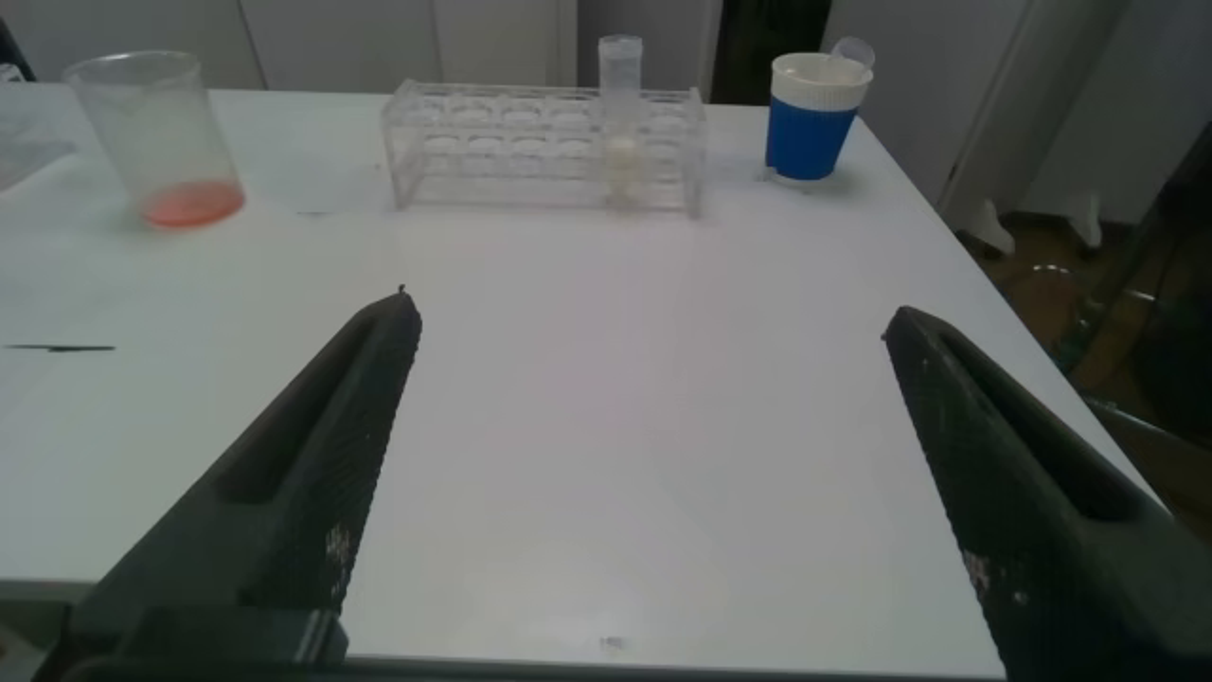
Looking at the picture, what's the actual width of the cup at pixel (819, 84)?
Options: 2.5 inches | 1.5 inches
2.5 inches

Please estimate the real-world length of the cup at pixel (819, 84), taking its longest visible dimension.
Options: 1.9 inches | 4.0 inches
4.0 inches

